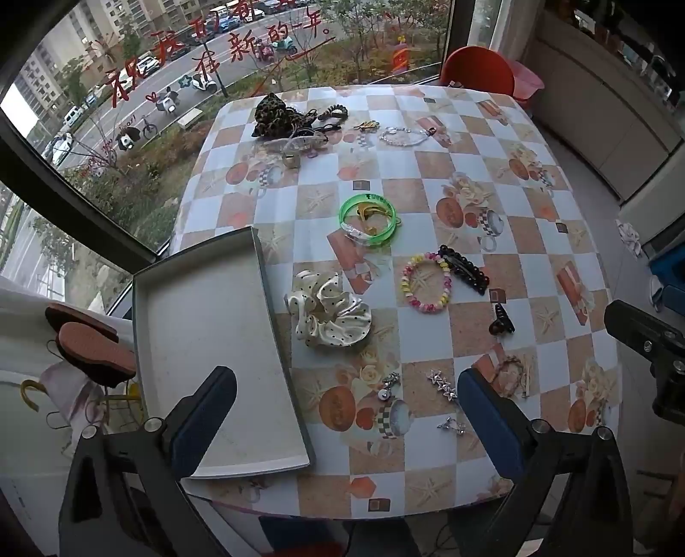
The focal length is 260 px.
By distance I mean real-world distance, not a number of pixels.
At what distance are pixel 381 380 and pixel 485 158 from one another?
0.417 meters

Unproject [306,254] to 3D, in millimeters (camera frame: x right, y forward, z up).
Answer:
(-51, 345, 51)

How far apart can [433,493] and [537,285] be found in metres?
0.315

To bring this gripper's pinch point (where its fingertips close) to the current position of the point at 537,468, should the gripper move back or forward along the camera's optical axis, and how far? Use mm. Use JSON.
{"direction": "back", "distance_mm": 83}

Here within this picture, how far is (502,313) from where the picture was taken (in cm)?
29.8

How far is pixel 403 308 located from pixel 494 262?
0.150 m

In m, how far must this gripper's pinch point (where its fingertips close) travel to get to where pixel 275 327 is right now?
0.185

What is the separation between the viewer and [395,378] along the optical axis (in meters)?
0.290

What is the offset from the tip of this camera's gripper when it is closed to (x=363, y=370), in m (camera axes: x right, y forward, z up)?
(0.021, 0.165, -0.055)

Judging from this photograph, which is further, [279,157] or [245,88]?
[245,88]

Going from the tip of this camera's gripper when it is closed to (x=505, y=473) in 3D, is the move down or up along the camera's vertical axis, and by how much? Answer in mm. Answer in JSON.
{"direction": "down", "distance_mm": 26}

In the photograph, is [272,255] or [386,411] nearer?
[386,411]

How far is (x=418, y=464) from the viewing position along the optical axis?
0.839 ft

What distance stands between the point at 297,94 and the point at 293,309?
514mm

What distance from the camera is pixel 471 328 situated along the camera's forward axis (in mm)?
302

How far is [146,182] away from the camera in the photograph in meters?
1.375

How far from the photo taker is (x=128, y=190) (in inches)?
54.32

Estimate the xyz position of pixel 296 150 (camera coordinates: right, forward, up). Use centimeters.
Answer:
(-7.9, 38.0, 23.1)

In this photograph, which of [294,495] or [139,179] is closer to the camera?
[294,495]

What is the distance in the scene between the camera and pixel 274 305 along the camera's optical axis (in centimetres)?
32.5

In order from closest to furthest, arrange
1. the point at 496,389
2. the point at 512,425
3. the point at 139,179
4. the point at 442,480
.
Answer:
1. the point at 512,425
2. the point at 442,480
3. the point at 496,389
4. the point at 139,179

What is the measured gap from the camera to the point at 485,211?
35.1 cm

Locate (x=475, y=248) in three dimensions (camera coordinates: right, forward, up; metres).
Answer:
(0.182, 0.334, 0.062)

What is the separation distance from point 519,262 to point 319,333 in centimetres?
29.9

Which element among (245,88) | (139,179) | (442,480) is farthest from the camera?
(245,88)

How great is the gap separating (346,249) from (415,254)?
91 mm

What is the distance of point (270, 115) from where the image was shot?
1.295 ft
